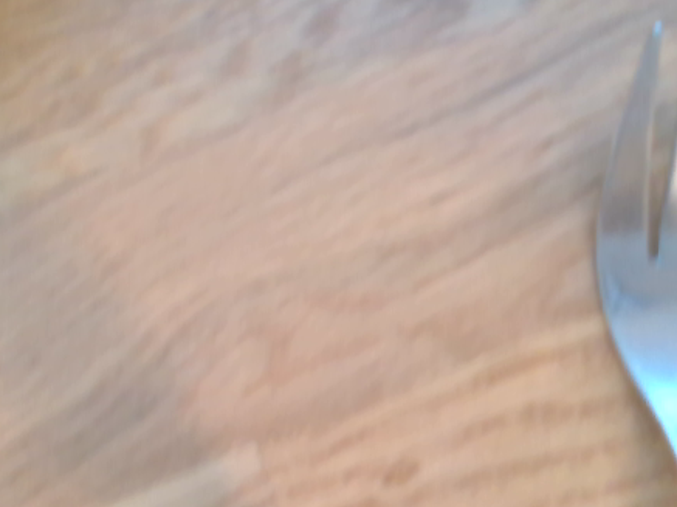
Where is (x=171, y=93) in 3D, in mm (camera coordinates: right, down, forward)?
(-29, -28, 163)

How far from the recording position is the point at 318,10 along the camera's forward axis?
16.3 centimetres

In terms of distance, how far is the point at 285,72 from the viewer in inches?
6.43

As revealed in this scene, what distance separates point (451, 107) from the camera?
0.164 meters

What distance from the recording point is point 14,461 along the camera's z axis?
0.162 metres

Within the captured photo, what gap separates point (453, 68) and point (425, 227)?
0.093ft

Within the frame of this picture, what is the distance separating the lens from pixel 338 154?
163 mm

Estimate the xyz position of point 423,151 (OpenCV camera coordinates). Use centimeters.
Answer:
(1.5, -1.8, 16.4)

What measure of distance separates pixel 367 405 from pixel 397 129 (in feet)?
0.158

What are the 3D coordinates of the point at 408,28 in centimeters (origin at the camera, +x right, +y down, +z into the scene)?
(1.2, -3.9, 16.4)

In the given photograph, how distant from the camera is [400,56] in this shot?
0.537ft

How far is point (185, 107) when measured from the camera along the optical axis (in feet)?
0.534

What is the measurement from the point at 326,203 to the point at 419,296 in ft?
0.075

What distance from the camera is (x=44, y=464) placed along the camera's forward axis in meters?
0.162

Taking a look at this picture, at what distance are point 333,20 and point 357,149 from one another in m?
0.023

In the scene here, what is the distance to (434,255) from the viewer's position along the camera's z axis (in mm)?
164
